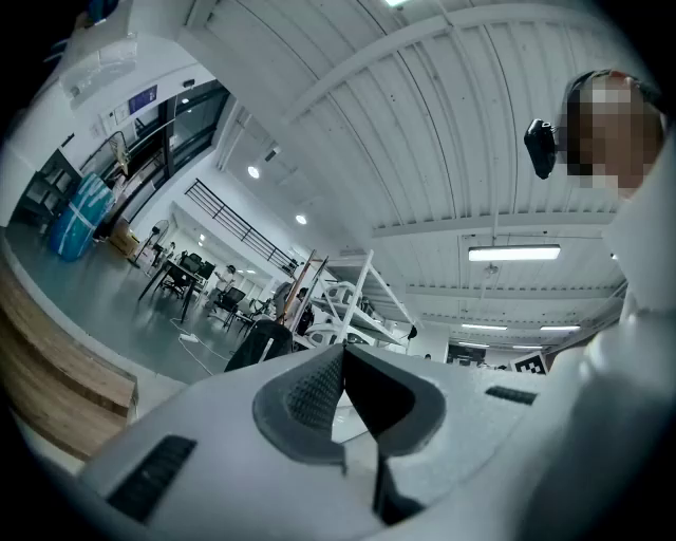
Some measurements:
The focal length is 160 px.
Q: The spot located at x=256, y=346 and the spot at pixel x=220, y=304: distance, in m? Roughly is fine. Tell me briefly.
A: 3.6 m or so.
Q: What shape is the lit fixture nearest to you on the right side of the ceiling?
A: It is a long, narrow rectangle.
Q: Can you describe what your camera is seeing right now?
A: I see a fisheye view of a large, bright indoor workspace with a white beamed ceiling, desks and chairs on the left, white metal shelving in the middle, a person with a blurred face at the upper right, and my gripper in the foreground.
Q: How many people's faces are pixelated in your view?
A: Just one.
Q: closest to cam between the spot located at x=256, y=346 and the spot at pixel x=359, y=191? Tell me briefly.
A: The spot located at x=256, y=346 is in front.
